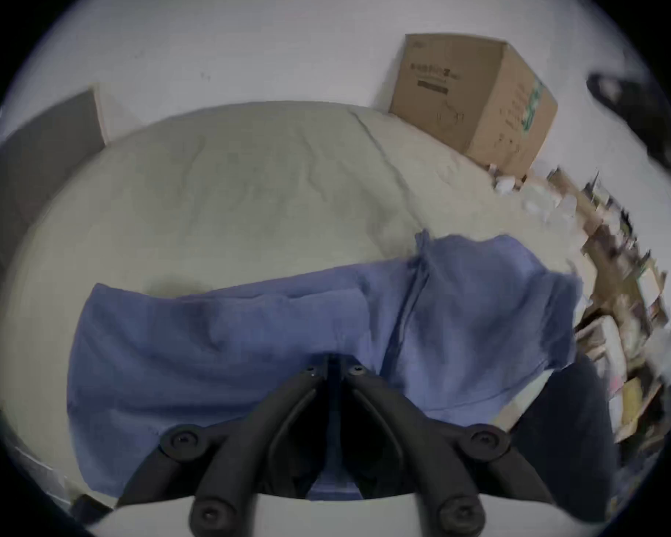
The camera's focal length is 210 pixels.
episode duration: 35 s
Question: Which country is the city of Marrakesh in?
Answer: Morocco

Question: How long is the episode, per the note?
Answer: 35 s

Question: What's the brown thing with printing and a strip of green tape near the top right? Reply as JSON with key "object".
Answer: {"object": "cardboard box"}

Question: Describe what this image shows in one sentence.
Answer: A wrist camera looks past a black gripper at a folded piece of blue-purple fabric on a pale rounded surface, with a box and a pile of clutter behind it.

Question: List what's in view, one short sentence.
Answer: A black gripper, blue-purple fabric, a pale rounded surface, a cardboard box, a grey panel, a white wall and a pile of mixed items.

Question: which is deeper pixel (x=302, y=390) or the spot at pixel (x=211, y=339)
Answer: The spot at pixel (x=211, y=339)

